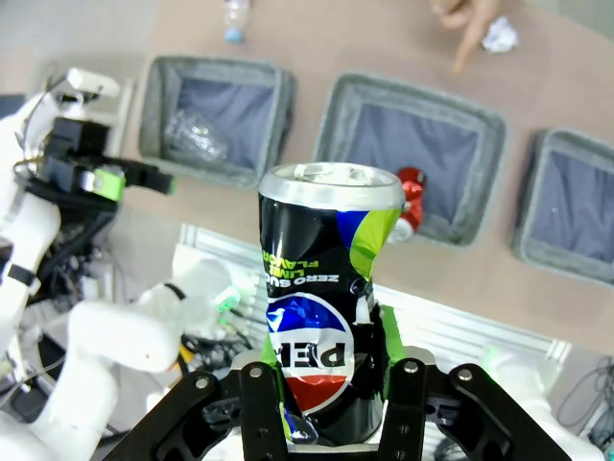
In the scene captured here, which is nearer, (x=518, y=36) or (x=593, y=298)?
(x=518, y=36)

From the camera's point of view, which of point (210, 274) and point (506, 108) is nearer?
point (506, 108)

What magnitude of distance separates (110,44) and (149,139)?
1695 mm

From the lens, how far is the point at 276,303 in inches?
4.48

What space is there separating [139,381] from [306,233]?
8.430 ft

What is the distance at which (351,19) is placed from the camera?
554 mm

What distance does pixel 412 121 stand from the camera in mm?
558

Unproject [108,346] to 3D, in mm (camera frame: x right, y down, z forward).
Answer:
(-341, 189, 529)

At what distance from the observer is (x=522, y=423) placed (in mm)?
74

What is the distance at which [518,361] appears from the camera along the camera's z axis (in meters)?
0.685

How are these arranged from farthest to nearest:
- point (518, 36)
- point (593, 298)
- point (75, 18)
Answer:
1. point (75, 18)
2. point (593, 298)
3. point (518, 36)

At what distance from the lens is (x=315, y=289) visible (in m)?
0.112

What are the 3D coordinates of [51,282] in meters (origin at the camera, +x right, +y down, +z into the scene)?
(-1.872, 0.334, 2.116)

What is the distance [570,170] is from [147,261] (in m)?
2.004

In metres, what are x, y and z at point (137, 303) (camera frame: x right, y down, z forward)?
(-0.349, 0.139, 0.672)

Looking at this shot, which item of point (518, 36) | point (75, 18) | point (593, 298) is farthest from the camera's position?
point (75, 18)

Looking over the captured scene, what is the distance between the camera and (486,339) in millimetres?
729

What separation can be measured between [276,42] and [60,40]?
2380 millimetres

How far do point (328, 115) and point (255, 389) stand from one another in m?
0.501

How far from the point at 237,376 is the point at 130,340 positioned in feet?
1.696

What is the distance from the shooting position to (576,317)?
1.730 ft

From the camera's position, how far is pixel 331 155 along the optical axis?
59.6 cm

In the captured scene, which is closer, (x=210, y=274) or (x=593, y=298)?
(x=593, y=298)
